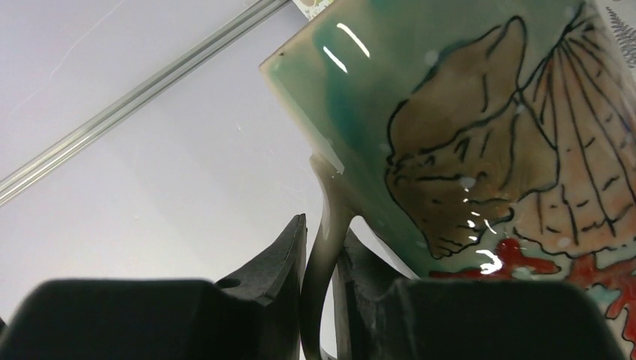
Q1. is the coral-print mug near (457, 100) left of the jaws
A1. no

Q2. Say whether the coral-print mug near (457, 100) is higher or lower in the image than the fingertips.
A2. higher

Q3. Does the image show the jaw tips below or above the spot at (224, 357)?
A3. above

